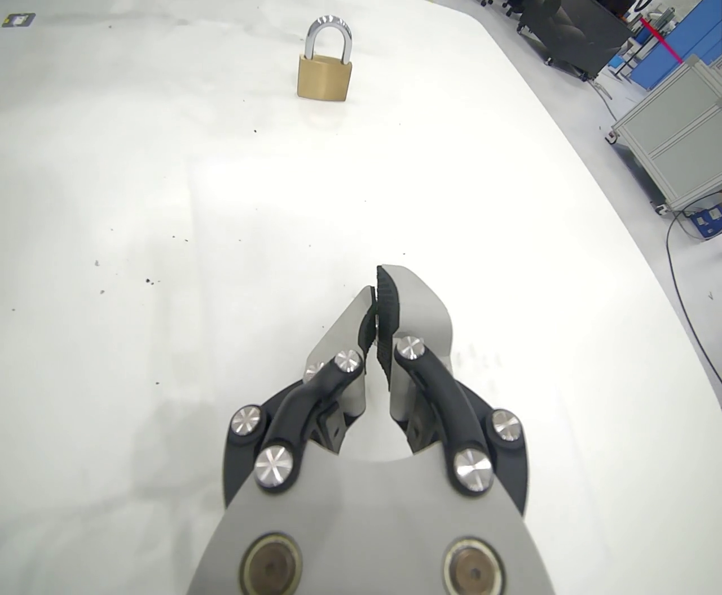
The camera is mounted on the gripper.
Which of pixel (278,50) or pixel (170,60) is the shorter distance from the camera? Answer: Pixel (170,60).
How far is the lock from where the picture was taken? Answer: 0.228 m.
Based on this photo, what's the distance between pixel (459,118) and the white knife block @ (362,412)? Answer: I don't see any white knife block in this image.
